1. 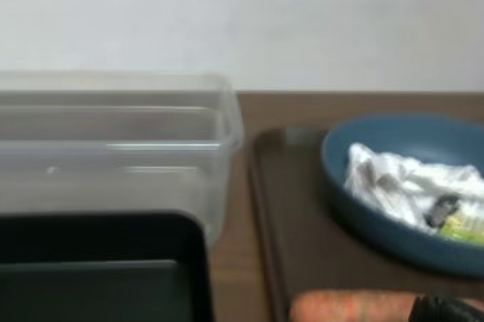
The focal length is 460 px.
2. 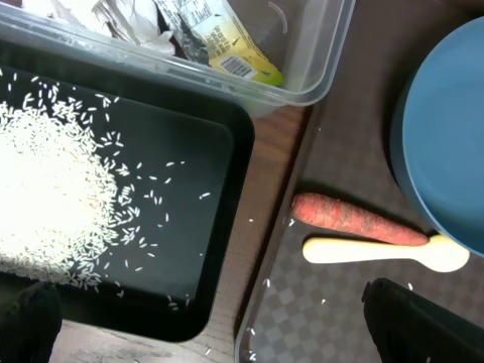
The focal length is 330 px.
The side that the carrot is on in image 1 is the right.
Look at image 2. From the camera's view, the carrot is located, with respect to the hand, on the right.
